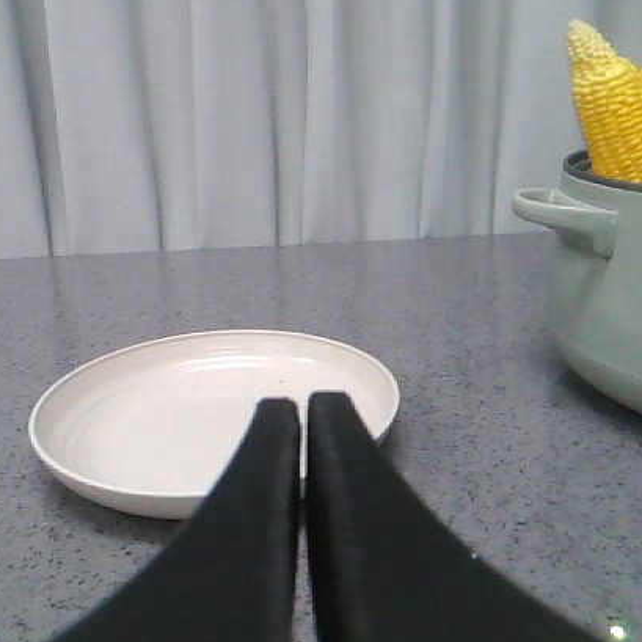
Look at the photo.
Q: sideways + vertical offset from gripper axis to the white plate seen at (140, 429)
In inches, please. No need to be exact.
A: Left by 3 in / down by 7 in
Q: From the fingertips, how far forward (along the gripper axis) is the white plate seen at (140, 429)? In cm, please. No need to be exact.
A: Approximately 26 cm
